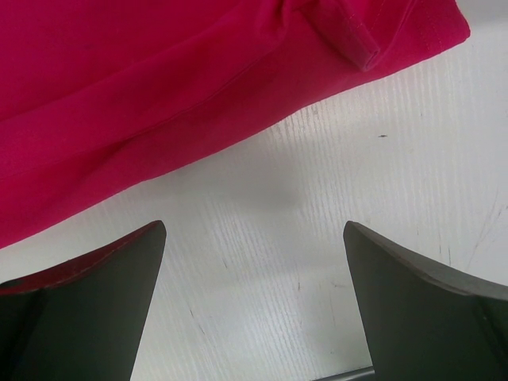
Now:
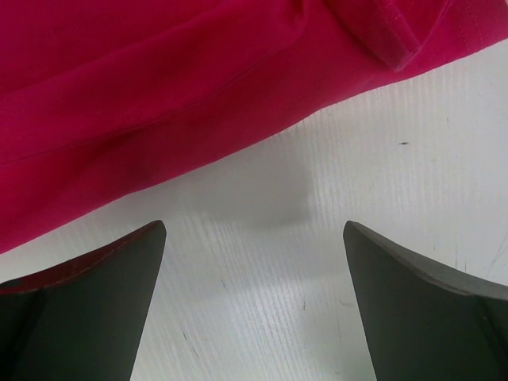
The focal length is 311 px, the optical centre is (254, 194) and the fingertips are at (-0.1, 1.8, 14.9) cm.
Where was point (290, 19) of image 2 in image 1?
[273, 31]
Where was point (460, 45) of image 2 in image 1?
[423, 48]
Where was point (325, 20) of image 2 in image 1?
[304, 30]
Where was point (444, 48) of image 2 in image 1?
[409, 51]
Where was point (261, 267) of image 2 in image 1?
[258, 250]
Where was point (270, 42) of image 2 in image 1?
[257, 50]
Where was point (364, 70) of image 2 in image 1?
[340, 71]
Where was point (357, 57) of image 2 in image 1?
[333, 61]
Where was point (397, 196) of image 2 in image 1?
[379, 184]
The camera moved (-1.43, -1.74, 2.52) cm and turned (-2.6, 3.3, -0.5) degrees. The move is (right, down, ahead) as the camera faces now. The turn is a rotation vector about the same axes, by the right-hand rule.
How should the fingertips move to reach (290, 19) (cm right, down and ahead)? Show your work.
Same point in image 1: (273, 31)
Lens distortion: small
Without the rotation = (273, 31) rotated by (2.6, -3.3, 0.5) degrees = (257, 13)
Parallax in x = 257 - 290 = -33 px
Pixels from centre = 257 - 254 = 3 px
Depth = (focal length · move right - pixels from centre · move ahead) / parallax = (311 · (-1.43) - 3 · 2.52) / (-33) = (-444.73 - 7.56) / (-33) = -452.29 / (-33) = 13.7 cm
Right of the camera = (x - centre x) · depth / focal length = (290 - 254) · 13.7 / 311 = 1.6 cm
Down from the camera = (y - centre y) · depth / focal length = (19 - 194) · 13.7 / 311 = -7.7 cm
From the fingertips = (right, down, depth) - fingertips = (1.6, -7.7, 13.7) - (-0.1, 1.8, 14.9) = (1.7, -9.5, -1.2) cm
Between the fingers? no
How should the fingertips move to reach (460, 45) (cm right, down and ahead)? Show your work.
Same point in image 1: (423, 48)
Lens distortion: small
Without the rotation = (423, 48) rotated by (2.6, -3.3, 0.5) degrees = (405, 36)
Parallax in x = 405 - 460 = -55 px
Pixels from centre = 405 - 254 = 151 px
Depth = (focal length · move right - pixels from centre · move ahead) / parallax = (311 · (-1.43) - 151 · 2.52) / (-55) = (-444.73 - 380.52) / (-55) = -825.25 / (-55) = 15.0 cm
Right of the camera ≈ 10.1 cm
Down from the camera ≈ -7.3 cm
From the fingertips = (right, down, depth) - fingertips = (10.1, -7.3, 15.0) - (-0.1, 1.8, 14.9) = (10.2, -9.1, 0.1) cm
Between the fingers? no
